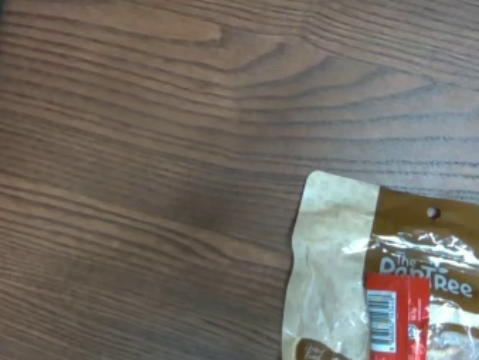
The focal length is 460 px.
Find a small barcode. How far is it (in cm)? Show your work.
Location: (379, 298)
Edge pixels: (381, 291), (381, 350)
Apparent size = 350 − 291 = 59 px
Real size ≈ 3.2 cm
Distance = focal length × real size ÷ apparent size = 460 × 3.2 ÷ 59 = 24.9 cm
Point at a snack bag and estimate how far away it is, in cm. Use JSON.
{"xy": [373, 228], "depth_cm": 26.5}
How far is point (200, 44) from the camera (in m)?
0.280
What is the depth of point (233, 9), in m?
0.277
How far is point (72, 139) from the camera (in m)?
0.289
